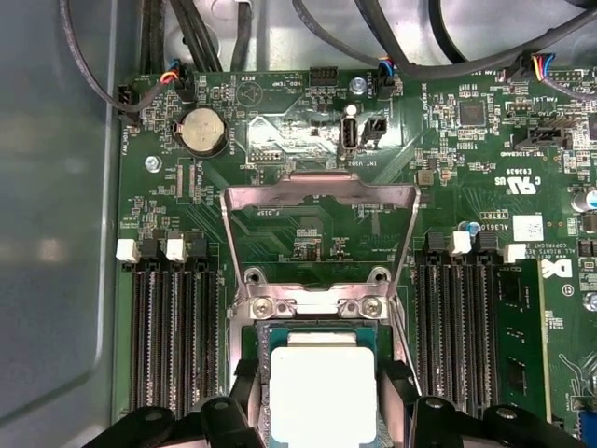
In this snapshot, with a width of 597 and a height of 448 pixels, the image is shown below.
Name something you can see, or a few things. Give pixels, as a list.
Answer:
- cpu cover (322, 191)

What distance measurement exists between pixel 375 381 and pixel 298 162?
0.321 ft

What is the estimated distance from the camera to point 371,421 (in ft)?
0.473

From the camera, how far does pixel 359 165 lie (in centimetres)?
16.7

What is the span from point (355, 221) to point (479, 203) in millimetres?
56

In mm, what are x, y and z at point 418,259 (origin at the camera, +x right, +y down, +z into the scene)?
(53, 13, 162)

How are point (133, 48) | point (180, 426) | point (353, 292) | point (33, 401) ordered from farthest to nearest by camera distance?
1. point (133, 48)
2. point (353, 292)
3. point (33, 401)
4. point (180, 426)

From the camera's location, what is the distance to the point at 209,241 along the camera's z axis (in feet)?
0.543

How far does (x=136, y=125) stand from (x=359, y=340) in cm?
13.8

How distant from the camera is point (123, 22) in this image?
17.6 centimetres

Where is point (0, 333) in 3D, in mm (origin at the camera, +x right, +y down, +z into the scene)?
(-87, 31, 107)

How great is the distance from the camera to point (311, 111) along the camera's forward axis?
0.557 ft

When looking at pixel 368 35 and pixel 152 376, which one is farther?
pixel 368 35

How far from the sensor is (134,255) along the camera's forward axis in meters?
0.150

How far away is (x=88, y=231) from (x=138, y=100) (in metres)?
0.066

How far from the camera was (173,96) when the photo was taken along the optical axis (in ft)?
0.564

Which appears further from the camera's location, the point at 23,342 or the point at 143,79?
the point at 143,79

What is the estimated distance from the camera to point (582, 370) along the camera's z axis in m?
0.157
